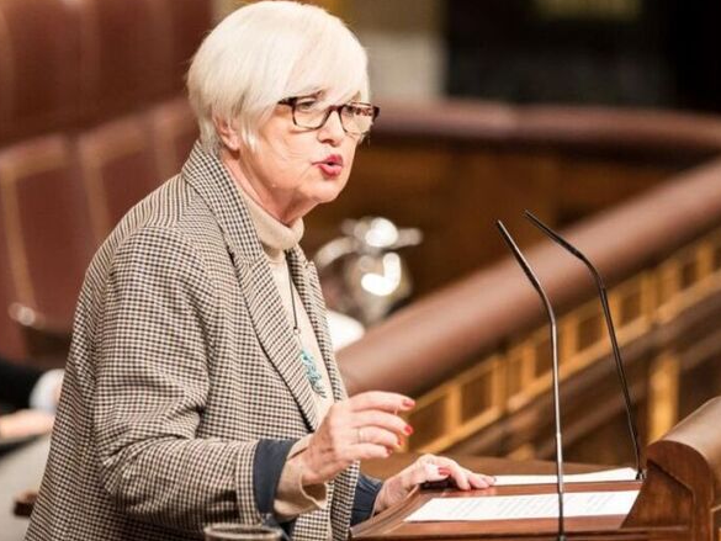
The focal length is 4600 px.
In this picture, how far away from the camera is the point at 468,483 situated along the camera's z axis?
495cm

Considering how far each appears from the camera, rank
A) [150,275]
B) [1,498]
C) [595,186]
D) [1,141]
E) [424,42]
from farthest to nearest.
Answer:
[424,42]
[595,186]
[1,141]
[1,498]
[150,275]

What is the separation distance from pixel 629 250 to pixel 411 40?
744cm

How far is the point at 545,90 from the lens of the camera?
17222 millimetres

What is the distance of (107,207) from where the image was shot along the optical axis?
11.9 meters

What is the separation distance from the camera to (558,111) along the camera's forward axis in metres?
14.5

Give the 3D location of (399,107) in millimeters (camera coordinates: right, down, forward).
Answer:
(125, -517, 14607)

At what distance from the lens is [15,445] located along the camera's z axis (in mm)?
8106

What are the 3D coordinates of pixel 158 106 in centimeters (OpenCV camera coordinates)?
(-57, -47, 1305)

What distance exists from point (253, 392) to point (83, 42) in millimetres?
7417

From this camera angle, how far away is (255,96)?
4.60 metres

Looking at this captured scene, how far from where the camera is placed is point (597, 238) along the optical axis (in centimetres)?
951

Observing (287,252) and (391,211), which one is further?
(391,211)

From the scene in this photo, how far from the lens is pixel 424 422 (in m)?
7.50

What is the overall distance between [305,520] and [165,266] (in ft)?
1.14

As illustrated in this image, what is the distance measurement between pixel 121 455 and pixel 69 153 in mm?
7238

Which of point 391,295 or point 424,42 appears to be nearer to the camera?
point 391,295

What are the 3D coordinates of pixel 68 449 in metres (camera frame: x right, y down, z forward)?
(-0.29, 0.18, 4.59)

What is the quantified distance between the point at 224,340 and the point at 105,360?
13 cm

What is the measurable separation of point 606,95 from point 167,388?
12.8 m

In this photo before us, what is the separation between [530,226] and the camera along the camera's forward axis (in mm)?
13733

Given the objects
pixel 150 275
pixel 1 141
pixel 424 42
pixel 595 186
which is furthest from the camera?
pixel 424 42

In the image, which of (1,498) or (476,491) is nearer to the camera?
(476,491)
